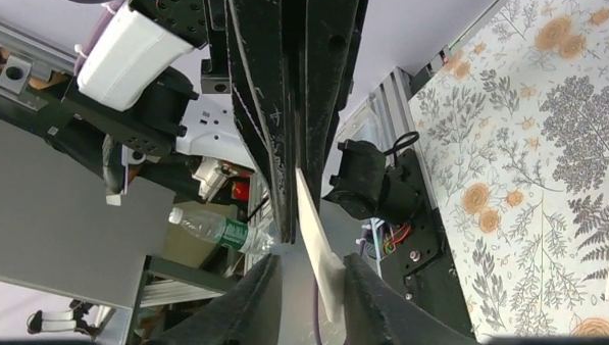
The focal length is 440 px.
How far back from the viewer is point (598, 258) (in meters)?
0.387

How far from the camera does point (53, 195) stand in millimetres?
2199

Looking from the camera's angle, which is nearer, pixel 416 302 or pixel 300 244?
pixel 416 302

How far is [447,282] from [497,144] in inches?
7.15

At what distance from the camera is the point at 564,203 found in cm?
43.7

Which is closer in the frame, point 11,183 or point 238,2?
point 238,2

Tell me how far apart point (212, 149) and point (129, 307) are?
192.9 cm

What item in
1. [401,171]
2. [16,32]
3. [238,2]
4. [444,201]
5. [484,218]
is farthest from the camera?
[16,32]

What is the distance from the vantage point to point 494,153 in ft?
1.784

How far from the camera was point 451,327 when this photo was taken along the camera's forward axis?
0.492m

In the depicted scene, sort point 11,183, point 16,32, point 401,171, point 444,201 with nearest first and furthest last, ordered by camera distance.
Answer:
point 444,201 < point 401,171 < point 16,32 < point 11,183

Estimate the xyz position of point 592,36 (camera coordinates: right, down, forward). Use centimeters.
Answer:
(31.9, -15.1, 48.9)

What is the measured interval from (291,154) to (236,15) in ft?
0.186

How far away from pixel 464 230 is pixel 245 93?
0.408m

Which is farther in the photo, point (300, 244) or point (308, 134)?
point (300, 244)

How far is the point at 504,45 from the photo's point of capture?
0.605 meters

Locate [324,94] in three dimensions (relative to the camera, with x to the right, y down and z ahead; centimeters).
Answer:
(0.8, -3.1, 18.2)

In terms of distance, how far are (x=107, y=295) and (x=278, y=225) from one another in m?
2.249

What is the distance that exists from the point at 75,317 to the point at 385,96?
2.639 metres

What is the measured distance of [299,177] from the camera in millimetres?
178

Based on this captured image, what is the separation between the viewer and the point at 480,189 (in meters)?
0.538

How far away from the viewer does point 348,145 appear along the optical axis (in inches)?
22.22

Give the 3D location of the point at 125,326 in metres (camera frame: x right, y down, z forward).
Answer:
(-0.869, 0.748, 2.111)
